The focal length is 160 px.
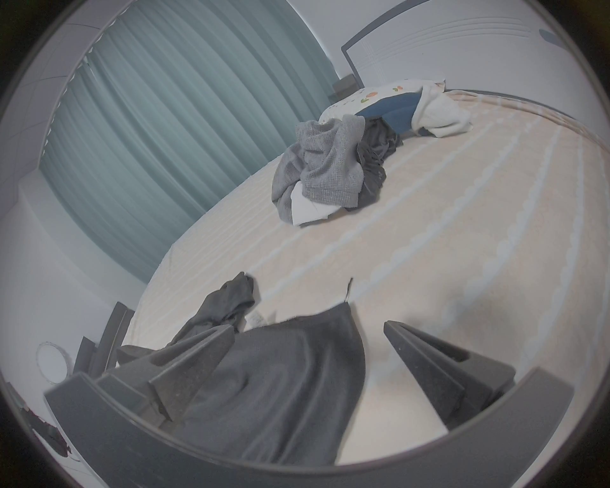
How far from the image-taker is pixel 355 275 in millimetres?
180

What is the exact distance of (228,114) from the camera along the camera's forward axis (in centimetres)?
102.3

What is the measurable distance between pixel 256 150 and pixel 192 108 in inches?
25.79

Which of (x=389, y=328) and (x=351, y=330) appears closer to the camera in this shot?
(x=389, y=328)

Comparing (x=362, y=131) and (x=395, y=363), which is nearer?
(x=395, y=363)

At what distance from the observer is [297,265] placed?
240 millimetres

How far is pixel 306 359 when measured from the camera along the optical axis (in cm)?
13.7

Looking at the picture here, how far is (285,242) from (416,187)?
0.770 feet

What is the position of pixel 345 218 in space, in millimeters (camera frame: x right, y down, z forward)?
(65, -40, 252)

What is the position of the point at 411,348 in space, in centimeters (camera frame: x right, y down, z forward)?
(5.1, 4.9, 6.1)

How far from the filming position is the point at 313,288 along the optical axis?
0.199 m

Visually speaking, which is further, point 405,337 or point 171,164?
point 171,164

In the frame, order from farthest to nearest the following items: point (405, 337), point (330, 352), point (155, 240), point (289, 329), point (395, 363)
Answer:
point (155, 240), point (289, 329), point (330, 352), point (395, 363), point (405, 337)

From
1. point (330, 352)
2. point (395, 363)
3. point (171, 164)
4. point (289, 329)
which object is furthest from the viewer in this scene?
point (171, 164)

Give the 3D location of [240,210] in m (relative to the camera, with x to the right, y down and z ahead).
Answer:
(-0.246, -0.130, 0.605)

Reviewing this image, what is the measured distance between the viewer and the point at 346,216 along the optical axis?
10.02 inches

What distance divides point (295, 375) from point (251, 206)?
526mm

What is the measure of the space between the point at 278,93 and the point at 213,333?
156.1cm

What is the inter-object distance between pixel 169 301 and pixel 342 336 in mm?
576

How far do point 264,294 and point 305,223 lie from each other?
143 millimetres

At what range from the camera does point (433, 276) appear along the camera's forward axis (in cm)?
13.1

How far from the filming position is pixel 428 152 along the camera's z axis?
248 mm

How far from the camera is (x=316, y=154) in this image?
245mm
